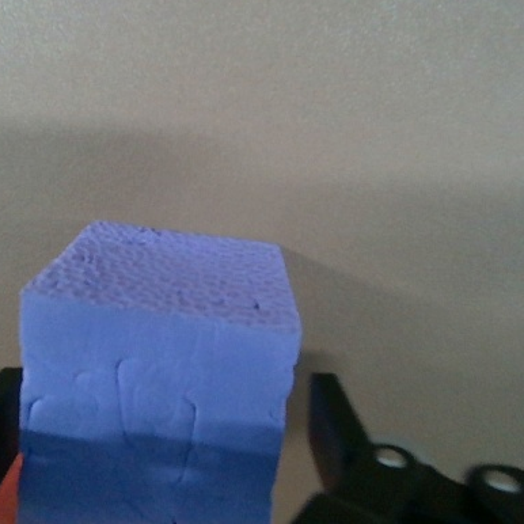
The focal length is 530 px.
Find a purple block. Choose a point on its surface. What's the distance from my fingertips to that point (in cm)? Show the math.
Where the fingertips would meet: at (169, 403), depth ≈ 16.4 cm
Purple block: at (160, 334), depth ≈ 10.4 cm
Ahead = object depth − fingertip depth = 10.4 − 16.4 = -6.0 cm
Right of the fingertips ≈ 0.2 cm
Down from the fingertips ≈ -3.6 cm
Straight-line distance = √(ahead² + right² + down²) = √((-6.0)² + 0.2² + (-3.6)²) = 7.0 cm
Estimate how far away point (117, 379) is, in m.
0.106
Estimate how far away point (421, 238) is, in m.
0.159
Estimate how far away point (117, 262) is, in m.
0.127
